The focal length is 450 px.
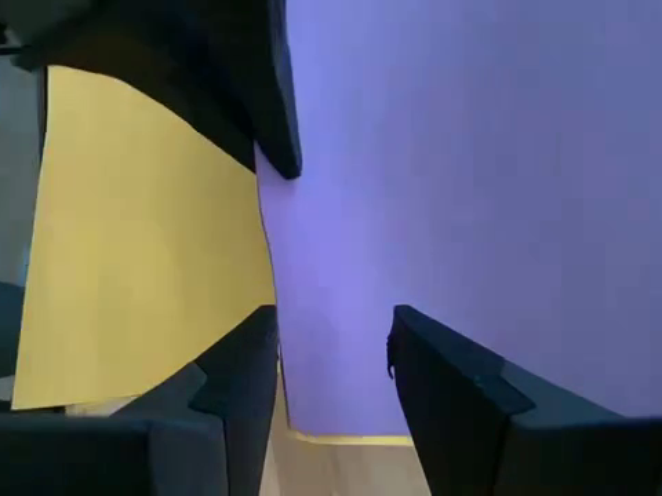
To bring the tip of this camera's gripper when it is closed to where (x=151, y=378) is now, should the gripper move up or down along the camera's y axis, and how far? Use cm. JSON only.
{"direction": "down", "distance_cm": 4.6}

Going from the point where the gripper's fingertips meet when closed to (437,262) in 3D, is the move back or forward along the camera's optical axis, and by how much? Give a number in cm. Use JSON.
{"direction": "forward", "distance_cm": 4.5}

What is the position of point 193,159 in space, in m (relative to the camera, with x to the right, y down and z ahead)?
(-0.071, -0.046, 0.226)

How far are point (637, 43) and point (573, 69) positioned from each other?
0.056 ft

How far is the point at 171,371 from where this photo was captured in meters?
0.209

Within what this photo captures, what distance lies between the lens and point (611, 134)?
0.142 meters

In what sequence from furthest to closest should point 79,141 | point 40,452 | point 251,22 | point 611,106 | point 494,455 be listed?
point 79,141 > point 611,106 > point 251,22 > point 494,455 > point 40,452

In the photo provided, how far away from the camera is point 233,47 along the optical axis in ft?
0.358

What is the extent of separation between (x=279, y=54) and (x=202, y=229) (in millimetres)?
117

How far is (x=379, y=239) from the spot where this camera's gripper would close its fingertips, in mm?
57

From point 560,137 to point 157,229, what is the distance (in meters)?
0.186

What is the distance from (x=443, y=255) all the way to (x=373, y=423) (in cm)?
6.2

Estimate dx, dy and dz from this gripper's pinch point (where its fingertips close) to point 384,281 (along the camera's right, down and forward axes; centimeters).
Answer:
(1.6, -0.7, 4.8)

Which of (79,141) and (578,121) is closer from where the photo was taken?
(578,121)

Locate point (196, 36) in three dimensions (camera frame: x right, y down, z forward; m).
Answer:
(-0.033, -0.052, 0.107)

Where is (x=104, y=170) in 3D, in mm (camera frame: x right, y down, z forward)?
(-139, -48, 264)

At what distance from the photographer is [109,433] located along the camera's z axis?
0.032 m

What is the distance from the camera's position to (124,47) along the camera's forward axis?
0.344 ft

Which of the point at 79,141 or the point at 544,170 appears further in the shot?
the point at 79,141

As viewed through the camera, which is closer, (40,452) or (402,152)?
(40,452)

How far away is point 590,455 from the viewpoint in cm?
4.7

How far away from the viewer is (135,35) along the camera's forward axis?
0.103 meters

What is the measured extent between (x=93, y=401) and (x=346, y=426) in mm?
159

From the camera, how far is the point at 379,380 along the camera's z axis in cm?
15.5

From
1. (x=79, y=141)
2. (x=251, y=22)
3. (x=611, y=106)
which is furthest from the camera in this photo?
(x=79, y=141)

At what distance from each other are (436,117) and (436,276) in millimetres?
56

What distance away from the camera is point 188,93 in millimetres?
119
